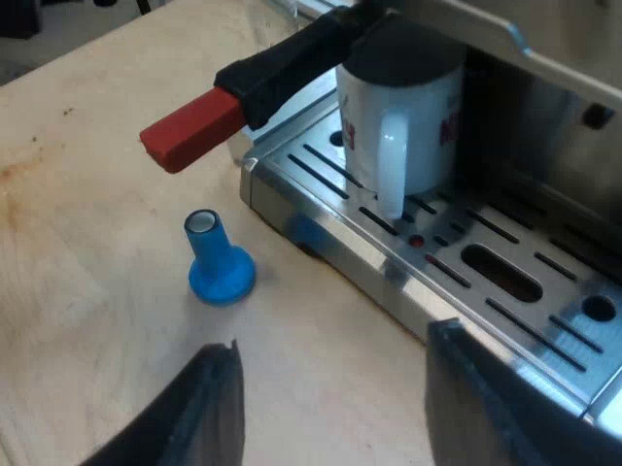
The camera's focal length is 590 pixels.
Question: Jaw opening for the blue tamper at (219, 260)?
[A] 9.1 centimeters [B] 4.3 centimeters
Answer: [B] 4.3 centimeters

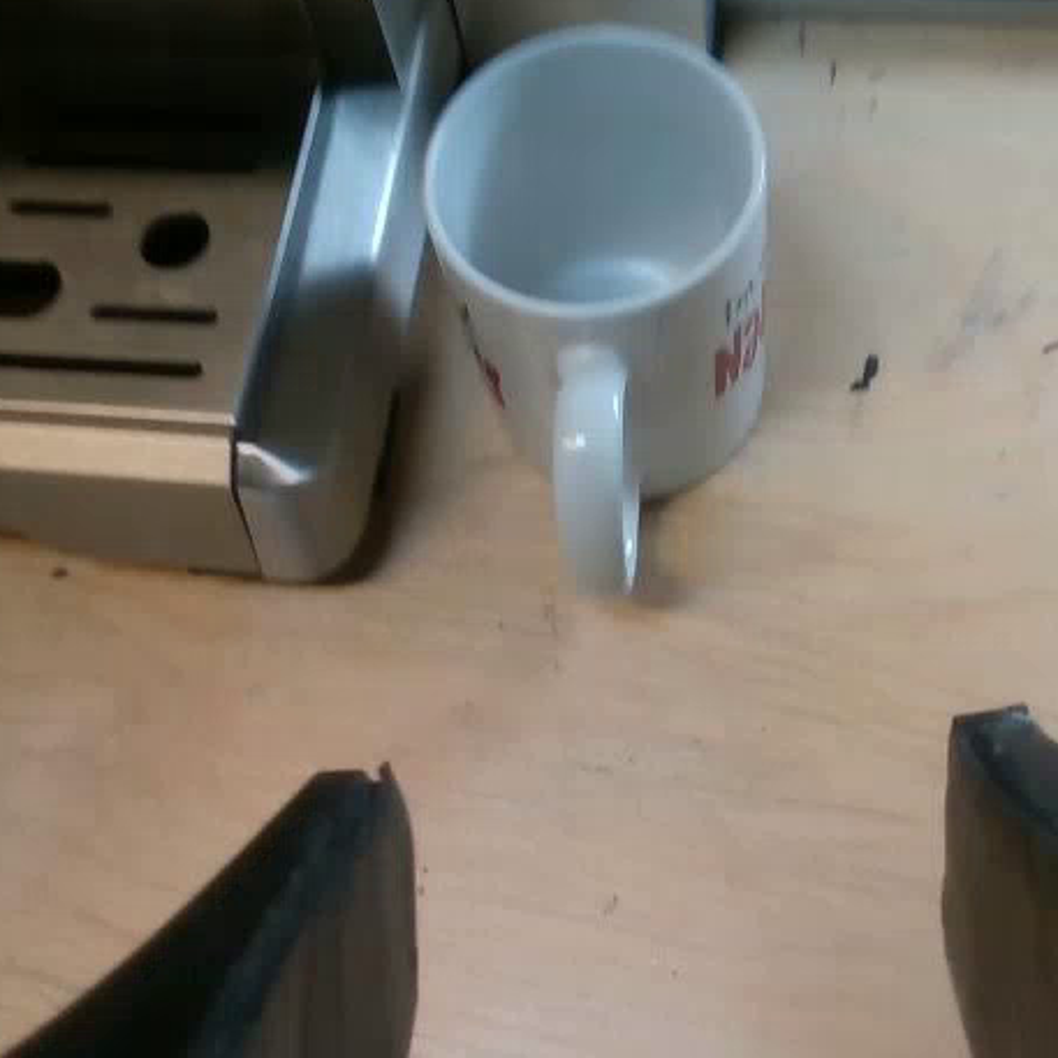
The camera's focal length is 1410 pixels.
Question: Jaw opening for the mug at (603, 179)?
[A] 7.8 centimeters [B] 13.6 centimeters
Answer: [A] 7.8 centimeters

